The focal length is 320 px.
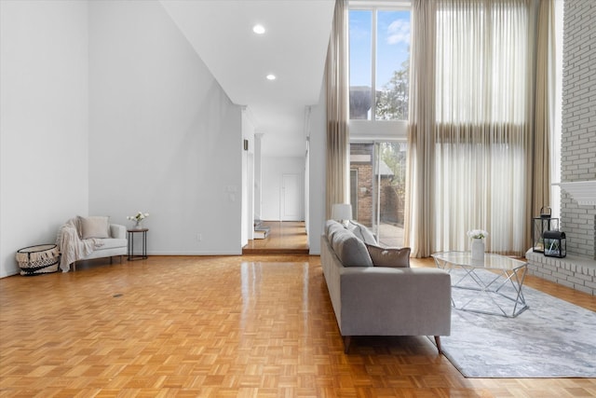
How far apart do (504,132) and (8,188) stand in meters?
8.66

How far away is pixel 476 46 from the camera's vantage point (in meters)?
6.54

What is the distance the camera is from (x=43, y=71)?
5438 millimetres

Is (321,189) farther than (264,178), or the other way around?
(264,178)

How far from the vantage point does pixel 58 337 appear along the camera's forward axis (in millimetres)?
2723

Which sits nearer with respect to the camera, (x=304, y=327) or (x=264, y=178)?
(x=304, y=327)

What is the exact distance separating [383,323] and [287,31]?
3188mm

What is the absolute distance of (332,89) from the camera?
6469 mm

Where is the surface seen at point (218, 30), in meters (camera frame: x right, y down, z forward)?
(-0.90, -1.90, 3.64)

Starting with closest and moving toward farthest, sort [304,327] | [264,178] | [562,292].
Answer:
[304,327] → [562,292] → [264,178]

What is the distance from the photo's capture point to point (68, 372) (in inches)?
86.0

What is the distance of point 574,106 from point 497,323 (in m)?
3.99

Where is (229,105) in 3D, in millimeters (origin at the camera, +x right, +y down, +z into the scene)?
(-1369, -1863, 6473)

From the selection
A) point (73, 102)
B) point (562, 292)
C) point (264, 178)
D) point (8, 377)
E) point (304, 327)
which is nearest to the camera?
point (8, 377)

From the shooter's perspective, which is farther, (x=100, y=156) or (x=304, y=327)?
(x=100, y=156)

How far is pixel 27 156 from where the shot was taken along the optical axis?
16.7 ft

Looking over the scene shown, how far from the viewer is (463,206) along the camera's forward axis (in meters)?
6.52

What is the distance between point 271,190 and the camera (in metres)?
13.4

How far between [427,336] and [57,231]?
6132 millimetres

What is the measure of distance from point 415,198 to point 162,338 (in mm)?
5254

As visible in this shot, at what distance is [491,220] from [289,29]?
5.43 m

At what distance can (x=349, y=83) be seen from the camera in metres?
6.68

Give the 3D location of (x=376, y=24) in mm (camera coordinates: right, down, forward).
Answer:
(1641, -3631, 6746)
